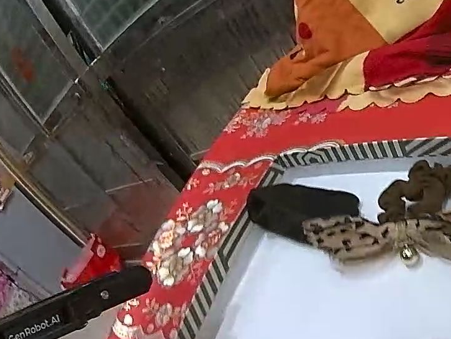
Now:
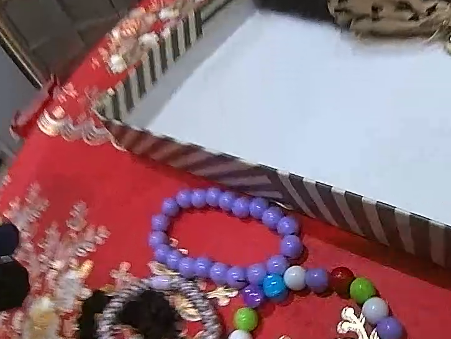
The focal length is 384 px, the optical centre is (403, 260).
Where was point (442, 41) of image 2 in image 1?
[399, 255]
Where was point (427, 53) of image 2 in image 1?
[390, 267]
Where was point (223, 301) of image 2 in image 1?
out of view
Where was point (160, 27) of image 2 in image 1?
[192, 242]
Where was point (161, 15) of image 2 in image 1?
[189, 227]
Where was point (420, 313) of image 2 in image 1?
out of view
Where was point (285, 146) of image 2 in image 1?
out of view
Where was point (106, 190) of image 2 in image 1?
out of view
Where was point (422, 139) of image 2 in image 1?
out of view
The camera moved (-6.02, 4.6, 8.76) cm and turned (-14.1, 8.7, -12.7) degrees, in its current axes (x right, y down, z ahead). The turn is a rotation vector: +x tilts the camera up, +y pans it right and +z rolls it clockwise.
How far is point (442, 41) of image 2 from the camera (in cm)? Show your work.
Same point in image 1: (399, 255)
Lens distortion: too large to triangulate
Estimated depth ≈ 19.6 cm
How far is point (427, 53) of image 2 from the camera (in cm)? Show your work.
Same point in image 1: (390, 267)
Lens distortion: too large to triangulate
Estimated depth ≈ 19.5 cm
